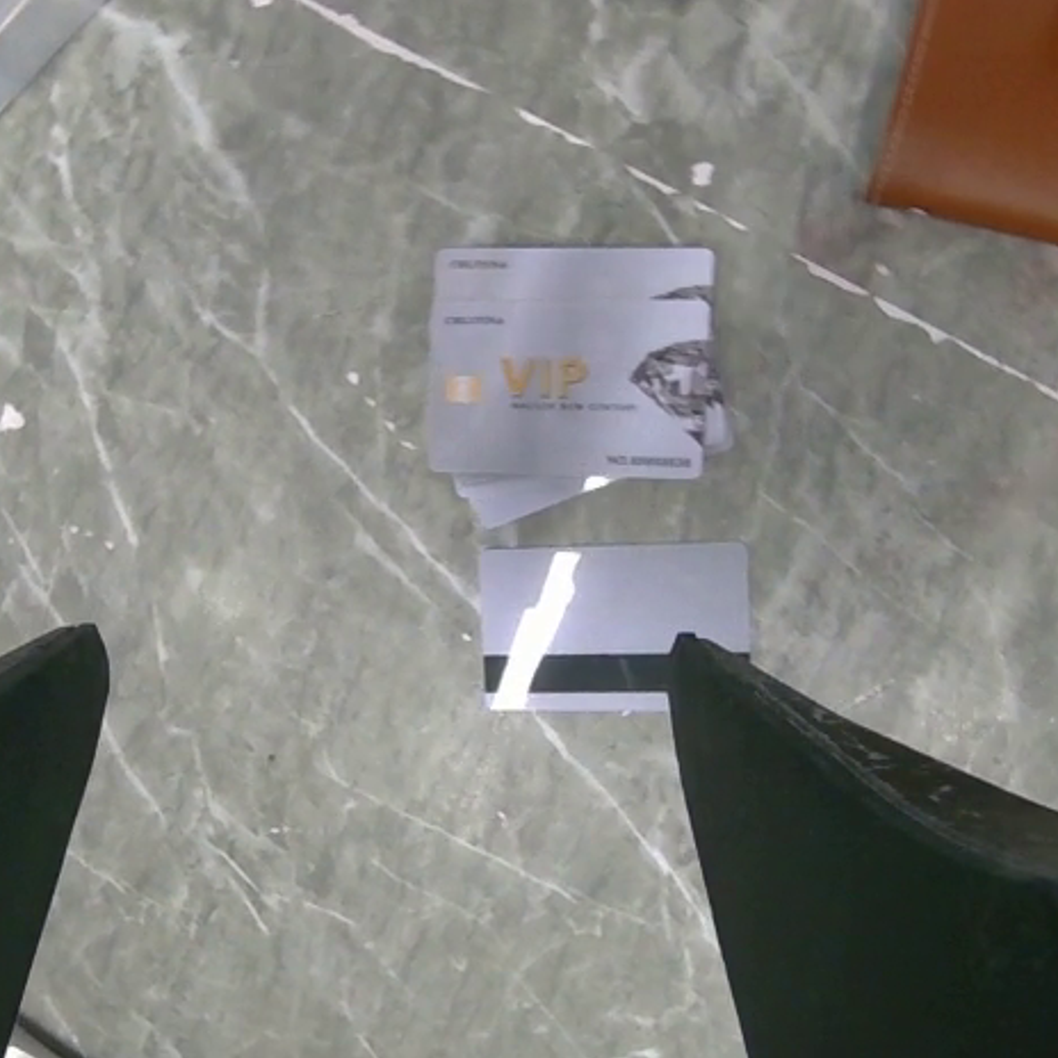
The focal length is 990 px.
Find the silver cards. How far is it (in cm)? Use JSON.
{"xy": [573, 393], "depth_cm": 30.7}
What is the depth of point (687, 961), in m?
0.32
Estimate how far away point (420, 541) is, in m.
0.33
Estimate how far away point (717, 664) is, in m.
0.13
